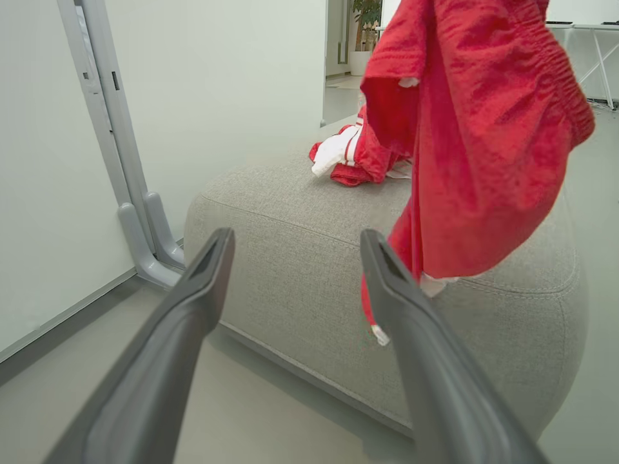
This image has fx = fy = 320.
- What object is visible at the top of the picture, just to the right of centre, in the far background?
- It is a green plant in a pale pot.
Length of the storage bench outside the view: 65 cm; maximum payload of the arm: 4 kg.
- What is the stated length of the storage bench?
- 65 cm
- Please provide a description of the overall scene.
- The photo shows an indoor space with a pale grey floor, white panels and a rounded grey upholstered seat. A red garment hangs in the foreground on the right, while more red and white fabric lies on the seat. Two grey gripper fingers extend into view from the bottom.
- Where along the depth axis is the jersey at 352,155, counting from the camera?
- Around 16.2 inches.
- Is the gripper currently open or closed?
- The gripper is open, with a clear gap between its two fingers.
